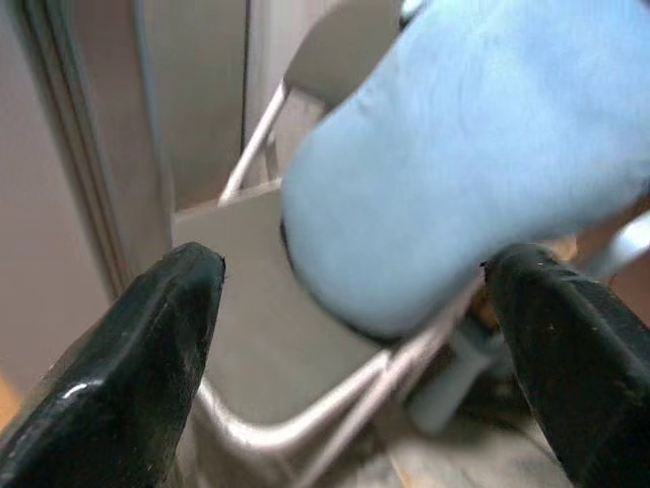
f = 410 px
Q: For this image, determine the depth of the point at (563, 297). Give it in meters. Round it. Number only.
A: 0.07
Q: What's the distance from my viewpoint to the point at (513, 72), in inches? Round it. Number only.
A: 16
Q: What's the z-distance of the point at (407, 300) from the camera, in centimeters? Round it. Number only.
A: 48
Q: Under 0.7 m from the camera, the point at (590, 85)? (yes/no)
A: Yes
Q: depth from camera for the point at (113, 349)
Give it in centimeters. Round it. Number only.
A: 6
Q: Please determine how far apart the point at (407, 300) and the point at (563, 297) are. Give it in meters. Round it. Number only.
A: 0.41
